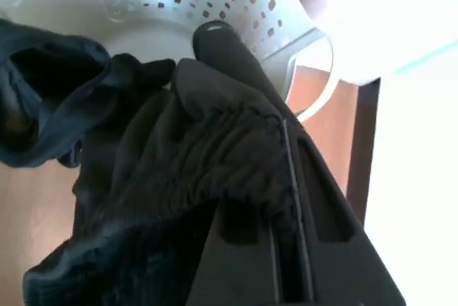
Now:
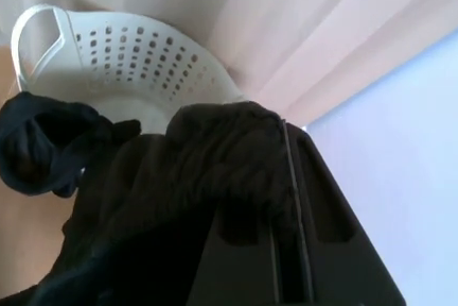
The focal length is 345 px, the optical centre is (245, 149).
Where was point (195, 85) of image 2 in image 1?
[246, 12]
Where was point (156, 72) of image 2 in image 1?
out of view
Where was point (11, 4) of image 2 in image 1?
out of view
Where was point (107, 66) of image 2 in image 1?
out of view
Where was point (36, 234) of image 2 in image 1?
[53, 198]
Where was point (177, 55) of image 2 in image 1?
out of view
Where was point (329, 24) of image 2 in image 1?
out of view
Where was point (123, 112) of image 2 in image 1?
[155, 48]
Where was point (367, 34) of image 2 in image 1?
out of view
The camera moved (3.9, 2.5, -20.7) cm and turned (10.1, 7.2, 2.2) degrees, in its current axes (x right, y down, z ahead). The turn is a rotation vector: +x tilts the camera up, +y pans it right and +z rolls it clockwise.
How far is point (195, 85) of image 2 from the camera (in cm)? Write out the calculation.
Same point in image 1: (246, 12)
Lens distortion: small
With the camera's turn undone = (246, 12) rotated by (-10.1, -7.2, -2.2) degrees = (199, 79)
Disparity in y = 79 − 85 = -6 px, too small to triangulate
Estimated depth ≈ 85.7 cm
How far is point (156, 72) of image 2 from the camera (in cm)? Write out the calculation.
Same point in image 1: out of view, so can't triangulate
Estimated depth ≈ 88.9 cm
